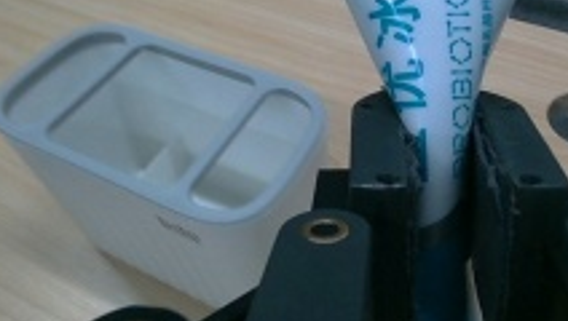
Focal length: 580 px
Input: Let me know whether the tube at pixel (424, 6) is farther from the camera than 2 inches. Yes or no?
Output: Yes
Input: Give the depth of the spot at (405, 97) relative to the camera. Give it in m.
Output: Approx. 0.087 meters
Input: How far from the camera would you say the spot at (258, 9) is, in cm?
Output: Approx. 48.6 centimeters
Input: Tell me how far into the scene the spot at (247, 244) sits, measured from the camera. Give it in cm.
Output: Approx. 24.1 centimeters
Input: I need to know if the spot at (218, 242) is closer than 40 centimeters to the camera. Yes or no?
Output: Yes
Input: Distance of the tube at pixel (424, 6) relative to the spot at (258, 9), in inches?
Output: Approx. 16.5 inches
